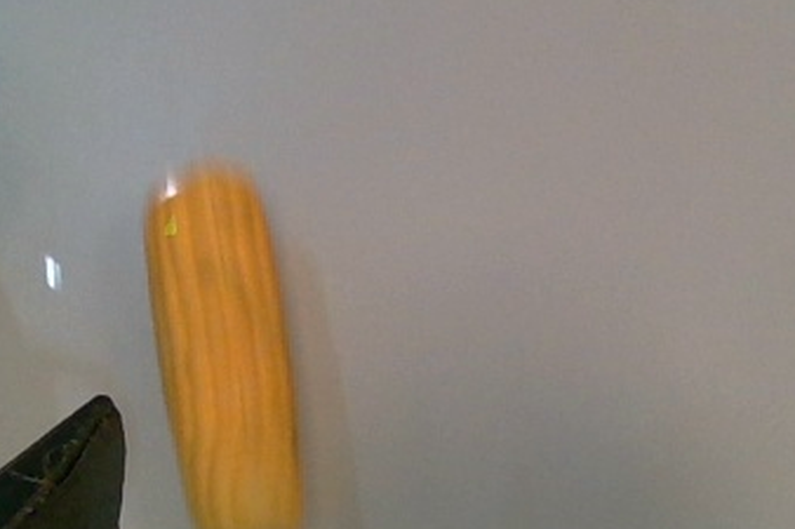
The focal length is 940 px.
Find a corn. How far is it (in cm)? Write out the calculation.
Pixel: (212, 280)
Edges: (160, 367), (285, 349)
Apparent size = sqrt((285 - 160)^2 + (367 - 349)^2) = 126 px
Actual size: about 4.7 cm
Distance = focal length * actual size / apparent size = 940 * 4.7 / 126 = 35.1 cm
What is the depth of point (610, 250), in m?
0.409
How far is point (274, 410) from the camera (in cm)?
34.2
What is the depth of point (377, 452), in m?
0.375
